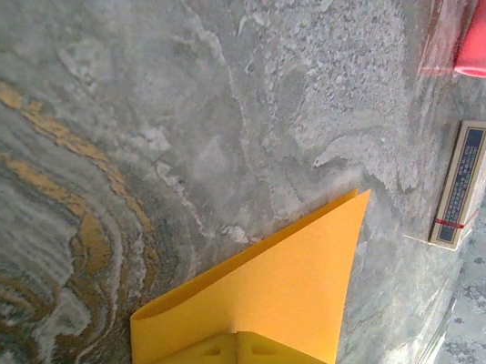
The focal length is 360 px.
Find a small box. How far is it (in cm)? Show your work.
Pixel: (480, 136)
Endpoints: (445, 246), (483, 122)
Size in pixels = √((483 - 445)² + (246 - 122)²) = 130 px
Real size ≈ 8.7 cm
Depth = focal length × real size / size in pixels = 360 × 8.7 / 130 = 24.1 cm
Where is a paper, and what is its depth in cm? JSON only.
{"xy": [281, 290], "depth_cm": 10.4}
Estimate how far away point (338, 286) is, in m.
0.137
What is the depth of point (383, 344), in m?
0.249
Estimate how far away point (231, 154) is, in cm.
7.4
